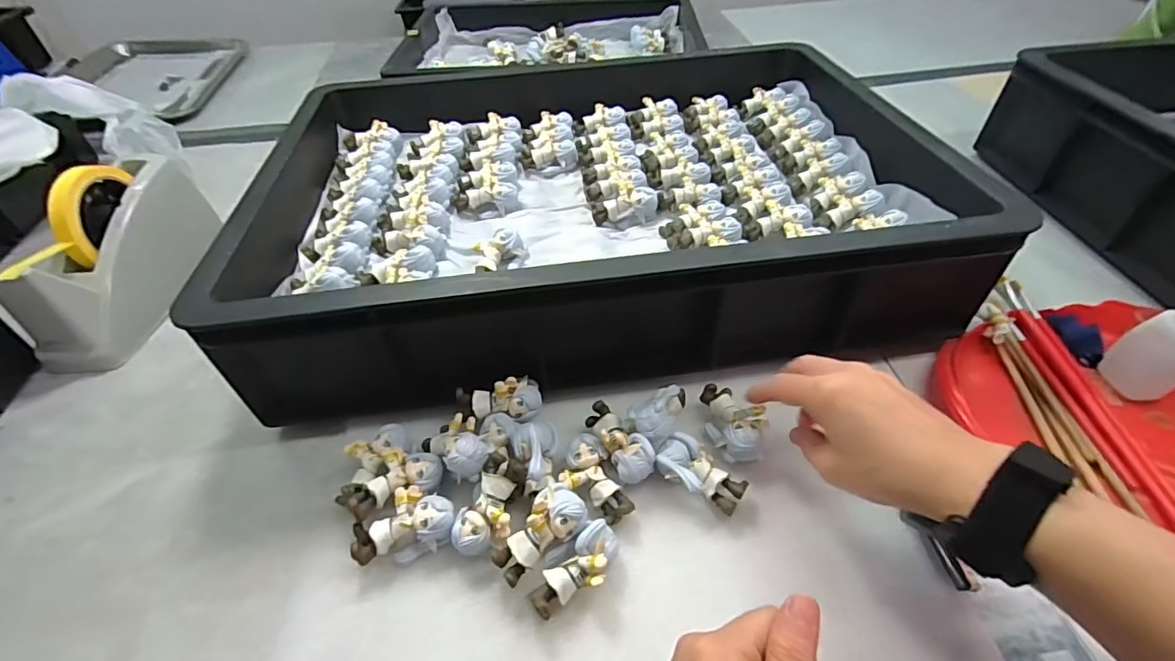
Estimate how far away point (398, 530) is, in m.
0.325
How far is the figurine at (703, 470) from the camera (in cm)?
35.7
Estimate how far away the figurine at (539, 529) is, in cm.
31.6
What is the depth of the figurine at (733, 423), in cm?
38.4
